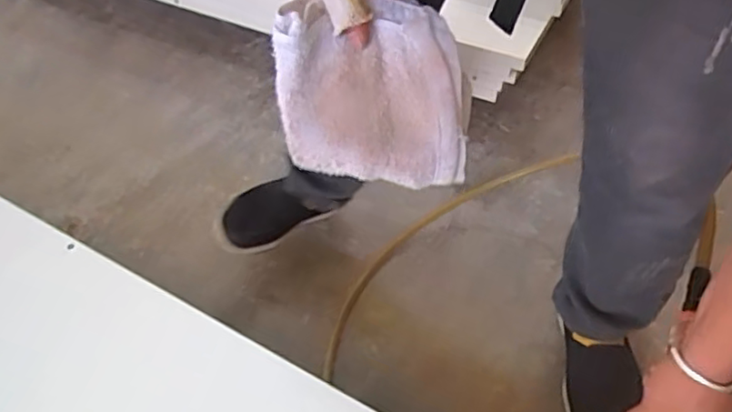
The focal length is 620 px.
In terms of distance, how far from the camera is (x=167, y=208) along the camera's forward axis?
1.089 meters

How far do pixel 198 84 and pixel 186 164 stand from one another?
24.4 cm

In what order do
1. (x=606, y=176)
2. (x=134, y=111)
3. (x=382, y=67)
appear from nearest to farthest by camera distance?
(x=382, y=67), (x=606, y=176), (x=134, y=111)

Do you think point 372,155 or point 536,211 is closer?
point 372,155

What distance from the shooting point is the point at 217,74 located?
1337 mm

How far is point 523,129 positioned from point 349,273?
1.675ft

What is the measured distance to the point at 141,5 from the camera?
154.6 centimetres

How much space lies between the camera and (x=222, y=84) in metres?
1.314

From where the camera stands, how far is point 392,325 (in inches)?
37.88

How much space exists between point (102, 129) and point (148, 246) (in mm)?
354

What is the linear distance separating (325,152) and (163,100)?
35.13 inches

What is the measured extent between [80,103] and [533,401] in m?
1.066

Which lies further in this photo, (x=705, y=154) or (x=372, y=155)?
(x=705, y=154)

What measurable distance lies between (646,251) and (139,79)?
43.24 inches

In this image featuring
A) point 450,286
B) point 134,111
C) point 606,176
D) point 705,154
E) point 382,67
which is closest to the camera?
point 382,67

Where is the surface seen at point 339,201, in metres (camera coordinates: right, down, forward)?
(-0.040, -0.007, 0.929)

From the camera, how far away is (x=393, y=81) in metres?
0.513

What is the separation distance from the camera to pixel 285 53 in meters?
0.485

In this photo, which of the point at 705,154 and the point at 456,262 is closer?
the point at 705,154

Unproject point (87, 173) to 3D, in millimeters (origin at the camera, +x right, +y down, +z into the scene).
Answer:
(-532, -62, 1156)

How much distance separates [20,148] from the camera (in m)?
1.244

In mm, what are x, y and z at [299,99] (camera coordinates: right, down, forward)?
(-55, -88, 507)

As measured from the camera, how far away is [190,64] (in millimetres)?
1381
